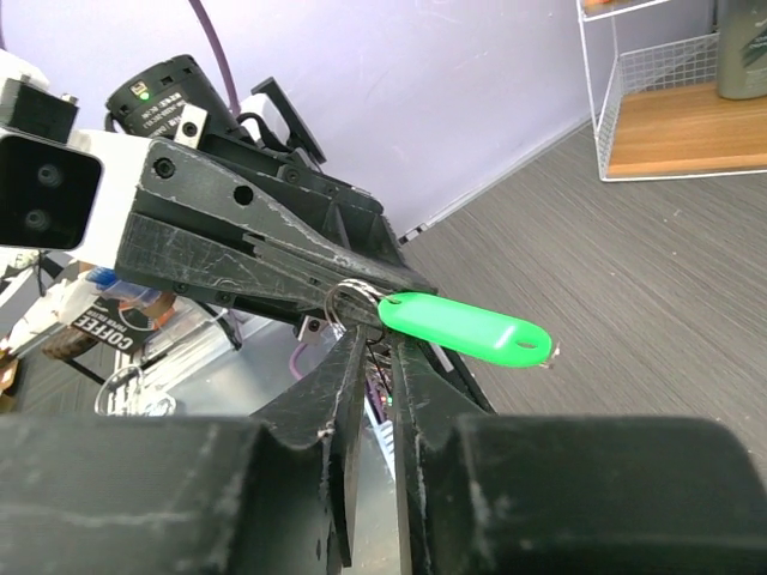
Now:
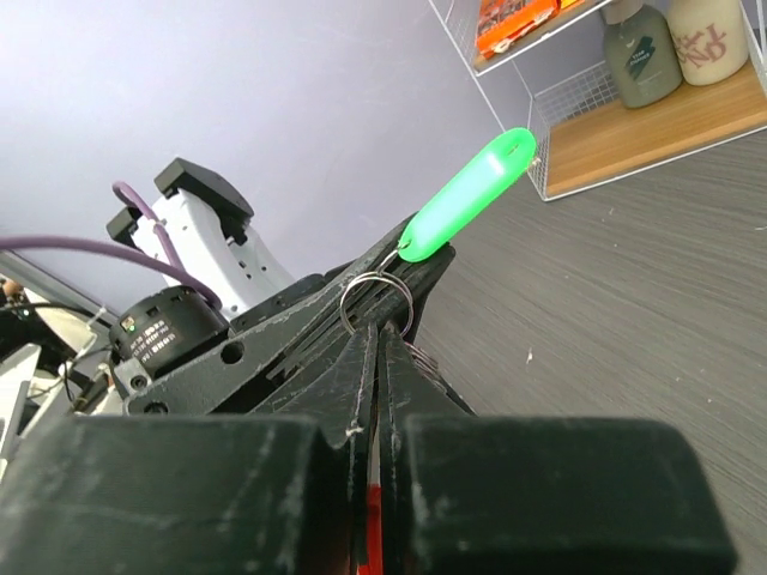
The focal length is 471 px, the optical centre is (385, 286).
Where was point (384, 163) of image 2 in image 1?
[434, 93]
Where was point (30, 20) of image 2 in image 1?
out of view
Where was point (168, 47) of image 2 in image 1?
out of view
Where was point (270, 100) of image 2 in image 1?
out of view
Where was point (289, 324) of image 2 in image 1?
moved
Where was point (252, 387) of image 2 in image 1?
moved
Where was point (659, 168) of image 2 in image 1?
[742, 178]
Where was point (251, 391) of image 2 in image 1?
moved
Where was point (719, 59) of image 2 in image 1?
out of view
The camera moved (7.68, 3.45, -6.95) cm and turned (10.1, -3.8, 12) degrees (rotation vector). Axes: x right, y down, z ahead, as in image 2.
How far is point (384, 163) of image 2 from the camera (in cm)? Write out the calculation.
In image 1: (434, 93)
Lens distortion: small
Corrected for the turn = (434, 93) rotated by (-10.1, 3.8, -12) degrees = (431, 174)
Shift in x = 431 - 384 = 47 px
Pixels from centre = 431 - 385 = 46 px
Depth = (focal length × move right - pixels from centre × move ahead) / shift = (471 × 7.68 - 46 × (-6.95)) / 47 = (3617.28 - (-319.7)) / 47 = 3936.98 / 47 = 83.8 cm
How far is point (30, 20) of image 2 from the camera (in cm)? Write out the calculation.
In image 1: out of view, so can't triangulate
Estimated depth ≈ 57.5 cm
